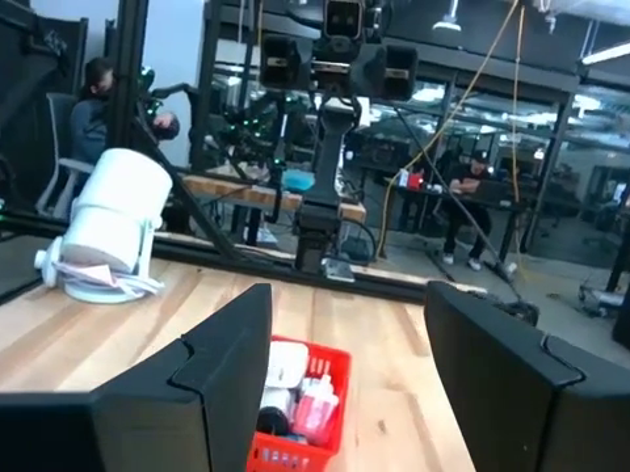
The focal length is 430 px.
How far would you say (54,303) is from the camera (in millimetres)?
538

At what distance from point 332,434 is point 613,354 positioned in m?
3.358

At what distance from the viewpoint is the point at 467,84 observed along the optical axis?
4111mm

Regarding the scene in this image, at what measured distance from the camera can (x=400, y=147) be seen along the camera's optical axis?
4.238 metres

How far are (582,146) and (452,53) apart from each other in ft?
5.336

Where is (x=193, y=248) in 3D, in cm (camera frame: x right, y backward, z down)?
(-22.9, -81.1, 2.3)

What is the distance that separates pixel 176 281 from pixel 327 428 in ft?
1.421

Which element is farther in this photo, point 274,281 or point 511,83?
point 511,83

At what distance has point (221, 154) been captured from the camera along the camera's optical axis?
226.4 centimetres

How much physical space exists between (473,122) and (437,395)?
422.2cm

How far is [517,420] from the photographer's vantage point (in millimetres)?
67

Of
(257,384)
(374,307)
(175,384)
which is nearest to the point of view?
(175,384)

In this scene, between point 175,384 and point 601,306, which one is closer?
point 175,384

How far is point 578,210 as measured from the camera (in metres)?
4.328

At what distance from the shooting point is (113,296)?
21.86 inches

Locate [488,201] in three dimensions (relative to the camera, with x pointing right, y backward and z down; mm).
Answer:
(1688, -4128, -339)

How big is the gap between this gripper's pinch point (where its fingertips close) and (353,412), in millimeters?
365

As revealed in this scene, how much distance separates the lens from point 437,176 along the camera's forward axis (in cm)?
409.5

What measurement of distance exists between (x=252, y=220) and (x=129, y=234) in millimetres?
2382

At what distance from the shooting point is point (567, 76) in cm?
402.0

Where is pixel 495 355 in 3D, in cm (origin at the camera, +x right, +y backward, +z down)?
(3.1, -7.3, 2.0)

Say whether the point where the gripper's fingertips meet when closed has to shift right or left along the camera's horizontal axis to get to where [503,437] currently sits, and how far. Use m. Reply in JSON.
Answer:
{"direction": "right", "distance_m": 0.020}

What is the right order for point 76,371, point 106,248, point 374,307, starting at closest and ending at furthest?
point 76,371
point 106,248
point 374,307

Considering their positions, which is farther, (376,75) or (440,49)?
(440,49)

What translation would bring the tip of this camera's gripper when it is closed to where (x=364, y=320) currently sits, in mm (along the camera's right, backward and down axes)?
(65, -556, 113)

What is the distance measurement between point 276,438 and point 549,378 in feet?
0.855

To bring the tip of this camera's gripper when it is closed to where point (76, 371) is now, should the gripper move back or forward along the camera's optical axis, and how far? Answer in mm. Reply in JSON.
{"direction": "forward", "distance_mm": 307}
